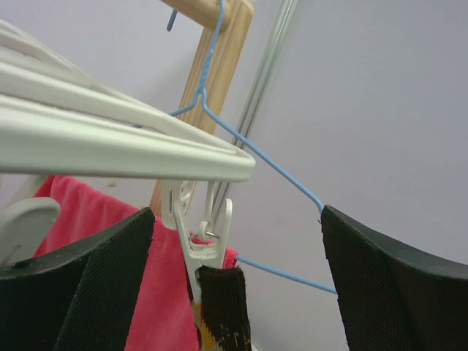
How far are the pincers' tips from the pink cloth @ (163,325)? I need it in metres.
0.187

